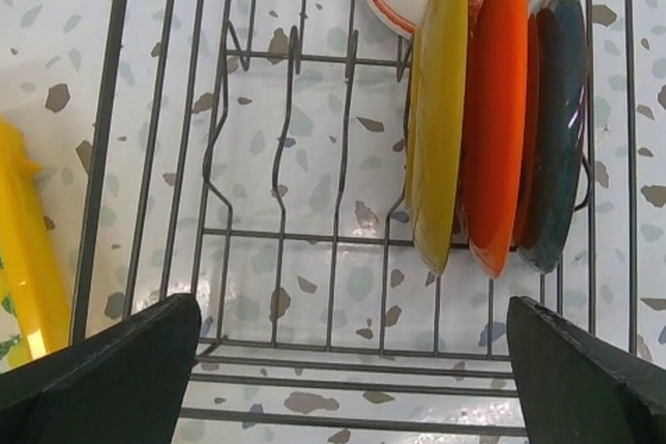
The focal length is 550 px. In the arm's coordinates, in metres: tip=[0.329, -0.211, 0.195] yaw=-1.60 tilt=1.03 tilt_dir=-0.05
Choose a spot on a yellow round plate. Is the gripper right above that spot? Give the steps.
Yellow round plate: at (437, 117)
Where the gripper would land: (352, 316)
Error right in the image ≈ 0.030 m
Error up in the image ≈ 0.071 m
Image right, in the arm's axes = (cos(yaw), sin(yaw)) = (cos(-1.60), sin(-1.60)) = (-0.029, -1.000)
Image up, in the arm's axes = (-sin(yaw), cos(yaw)) = (1.000, -0.029)
Move = error right × image right + error up × image up = 0.030 × (-0.029, -1.000) + 0.071 × (1.000, -0.029) = (0.070, -0.032) m
Goal = tip + move = (0.329, -0.211) + (0.070, -0.032) = (0.399, -0.243) m
Distance to move = √(0.070² + (-0.032)²) = 0.077 m
Lined up (within 0.02 m)? 0.077 ≥ 0.02, so no
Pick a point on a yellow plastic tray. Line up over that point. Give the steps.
Yellow plastic tray: at (11, 228)
Where the gripper would land: (352, 316)
Error right in the image ≈ -0.166 m
Error up in the image ≈ 0.039 m
Image right, in the arm's axes = (cos(yaw), sin(yaw)) = (cos(-1.60), sin(-1.60)) = (-0.029, -1.000)
Image up, in the arm's axes = (-sin(yaw), cos(yaw)) = (1.000, -0.029)
Move = error right × image right + error up × image up = -0.166 × (-0.029, -1.000) + 0.039 × (1.000, -0.029) = (0.044, 0.165) m
Goal = tip + move = (0.329, -0.211) + (0.044, 0.165) = (0.373, -0.046) m
Distance to move = √(0.044² + 0.165²) = 0.171 m
Lined up before the move (within 0.02 m)? 0.171 ≥ 0.02, so no
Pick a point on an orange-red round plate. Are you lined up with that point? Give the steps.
Orange-red round plate: at (496, 117)
Where the gripper would land: (352, 316)
Error right in the image ≈ 0.053 m
Error up in the image ≈ 0.073 m
Image right, in the arm's axes = (cos(yaw), sin(yaw)) = (cos(-1.60), sin(-1.60)) = (-0.029, -1.000)
Image up, in the arm's axes = (-sin(yaw), cos(yaw)) = (1.000, -0.029)
Move = error right × image right + error up × image up = 0.053 × (-0.029, -1.000) + 0.073 × (1.000, -0.029) = (0.071, -0.055) m
Goal = tip + move = (0.329, -0.211) + (0.071, -0.055) = (0.400, -0.266) m
Distance to move = √(0.071² + (-0.055)²) = 0.090 m
Lined up (within 0.02 m)? 0.090 ≥ 0.02, so no
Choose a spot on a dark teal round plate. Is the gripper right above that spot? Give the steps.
Dark teal round plate: at (556, 129)
Where the gripper would land: (352, 316)
Error right in the image ≈ 0.080 m
Error up in the image ≈ 0.072 m
Image right, in the arm's axes = (cos(yaw), sin(yaw)) = (cos(-1.60), sin(-1.60)) = (-0.029, -1.000)
Image up, in the arm's axes = (-sin(yaw), cos(yaw)) = (1.000, -0.029)
Move = error right × image right + error up × image up = 0.080 × (-0.029, -1.000) + 0.072 × (1.000, -0.029) = (0.070, -0.082) m
Goal = tip + move = (0.329, -0.211) + (0.070, -0.082) = (0.399, -0.293) m
Distance to move = √(0.070² + (-0.082)²) = 0.108 m
Lined up (within 0.02 m)? 0.108 ≥ 0.02, so no
